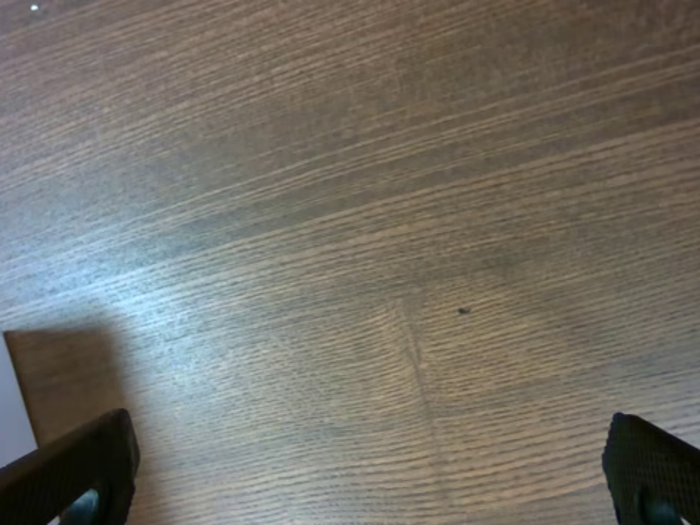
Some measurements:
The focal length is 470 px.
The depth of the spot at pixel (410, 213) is 8.2in.
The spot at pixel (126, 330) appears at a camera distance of 9.4in.
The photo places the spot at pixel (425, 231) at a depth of 8.1in.
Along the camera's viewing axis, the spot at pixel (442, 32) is 7.9in out.
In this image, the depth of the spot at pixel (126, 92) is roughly 9.2in.
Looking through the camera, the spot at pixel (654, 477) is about 3.0in away.
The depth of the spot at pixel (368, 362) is 8.4in.
